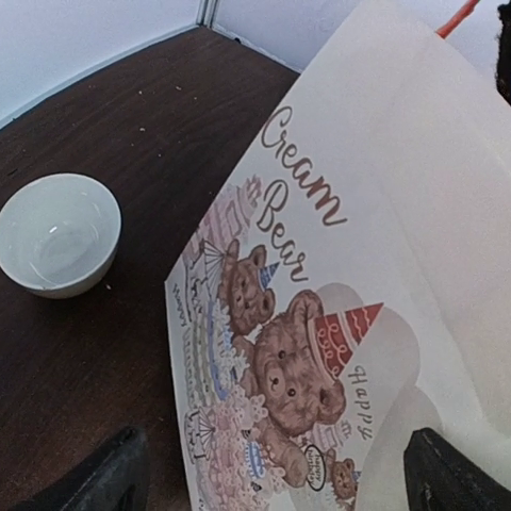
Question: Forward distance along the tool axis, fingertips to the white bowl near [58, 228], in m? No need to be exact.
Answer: about 0.22 meters

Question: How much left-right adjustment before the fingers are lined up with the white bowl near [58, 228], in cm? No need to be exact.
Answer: left: 21 centimeters

